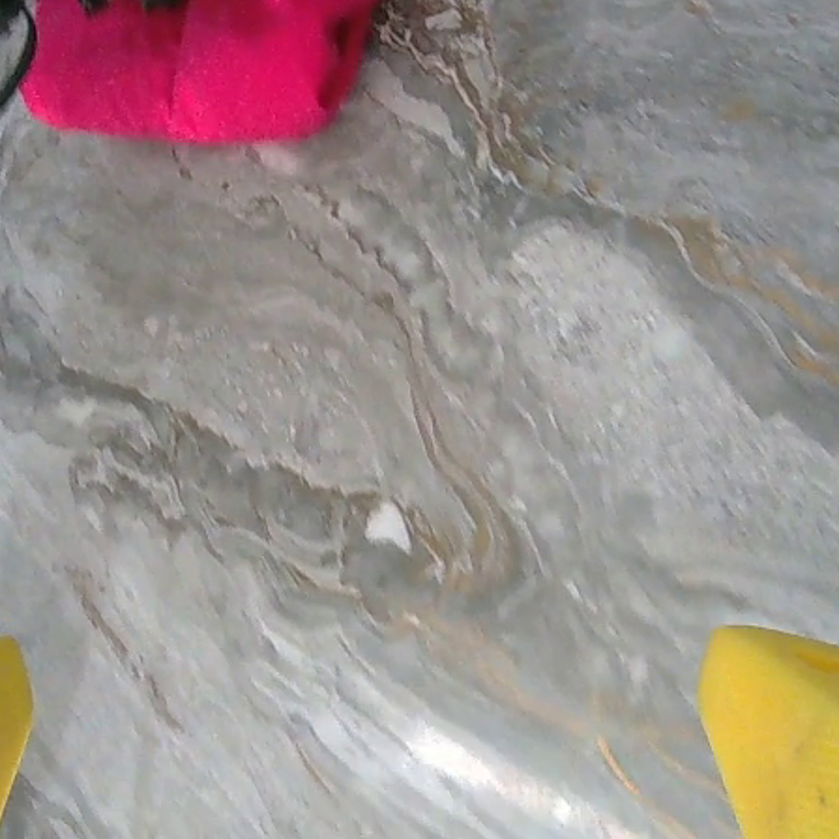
How far does the hand need to go straight ahead to be even with the small white fleck at (388, 527)?
[a] 11.8 centimetres [b] 17.2 centimetres [c] 8.1 centimetres [d] 5.5 centimetres
b
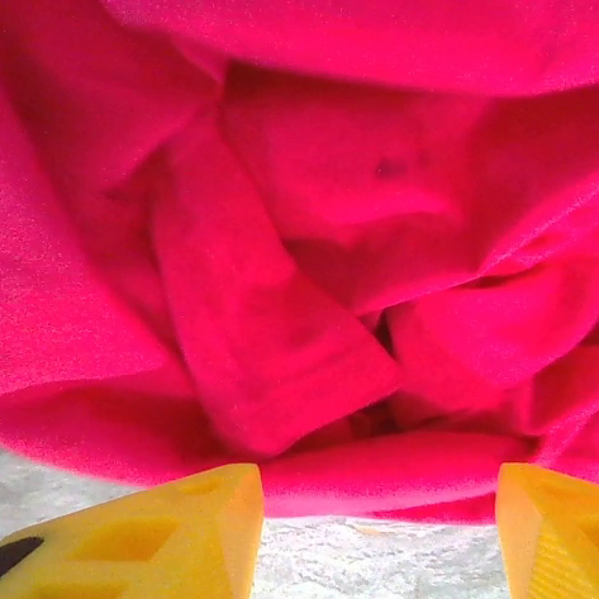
How far does the hand need to go straight ahead to be even with the inside-out t-shirt at (341, 253)?
[a] 7.1 centimetres [b] 11.2 centimetres [c] 4.5 centimetres
b
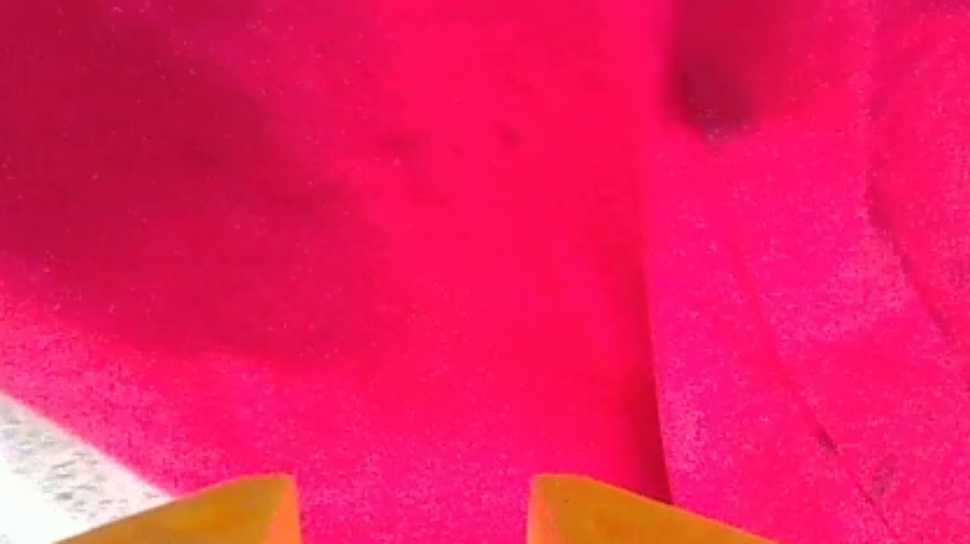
How far does the hand need to go straight ahead to be even with the t-shirt at (412, 91)?
[a] 5.6 centimetres [b] 14.4 centimetres [c] 9.0 centimetres
a
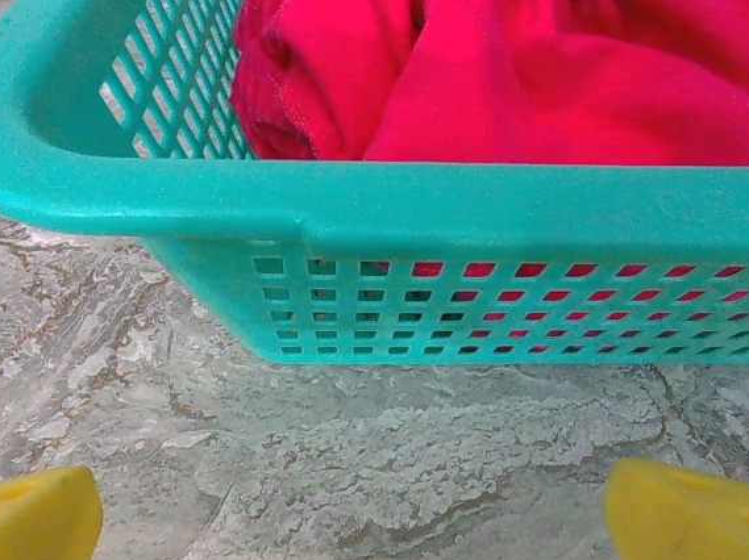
How far does the hand need to go straight ahead to be even with the red t-shirt at (519, 70)?
[a] 5.4 centimetres [b] 9.5 centimetres
b
